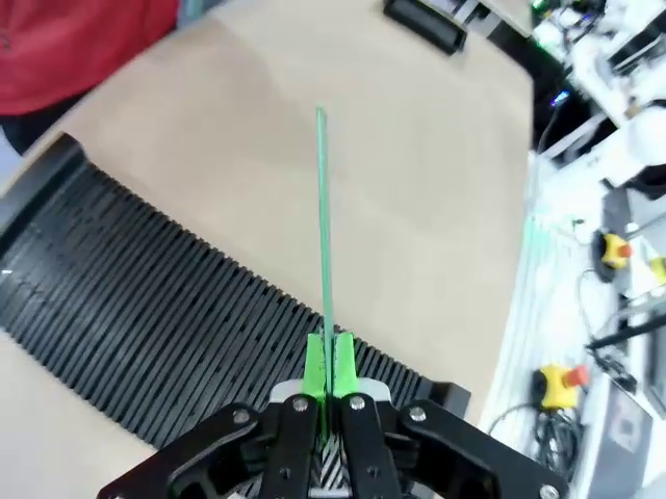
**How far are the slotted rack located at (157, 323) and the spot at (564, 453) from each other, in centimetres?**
roughly 77 cm

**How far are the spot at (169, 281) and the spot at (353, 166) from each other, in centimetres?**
roughly 26 cm

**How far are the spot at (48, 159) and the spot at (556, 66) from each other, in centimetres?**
roughly 188 cm

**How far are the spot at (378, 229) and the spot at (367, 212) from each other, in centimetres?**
roughly 2 cm

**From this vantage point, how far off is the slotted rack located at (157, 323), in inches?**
Approximately 12 in.

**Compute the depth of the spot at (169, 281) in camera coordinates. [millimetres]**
The camera is 309 mm from the spot at (169, 281).

